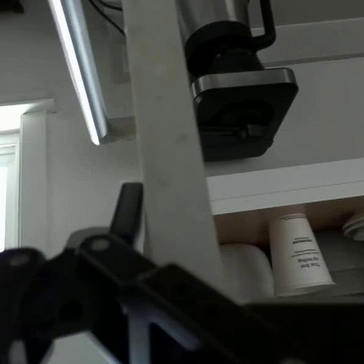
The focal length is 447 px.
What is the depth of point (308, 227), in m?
0.601
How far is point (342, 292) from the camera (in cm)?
66.3
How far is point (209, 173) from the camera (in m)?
0.933
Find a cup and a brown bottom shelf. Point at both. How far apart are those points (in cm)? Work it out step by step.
Cup: pixel (300, 255), depth ≈ 56.9 cm
Brown bottom shelf: pixel (245, 224), depth ≈ 60.4 cm
Offset in the image plane ≈ 7.3 cm
Depth offset = 60.4 − 56.9 = 3.5 cm
Distance = √(offset in the image plane² + depth offset²) = √(7.3² + 3.5²) = 8.1 cm
